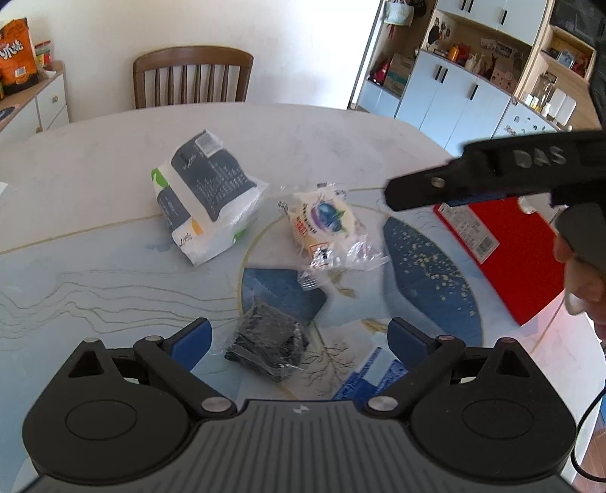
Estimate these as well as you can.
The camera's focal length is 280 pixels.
> Need depth of the small black packet at (267,341) from the camera.
A. 31.2 cm
B. 16.7 cm
B
> camera to the white-and-grey pouch at (206,195) distance pls
A. 5.7 cm
B. 11.2 cm
C. 22.2 cm
D. 44.1 cm
C
> Compute the depth of the blue packet at (369,383) in camera coordinates.
A. 17.3 cm
B. 12.2 cm
A
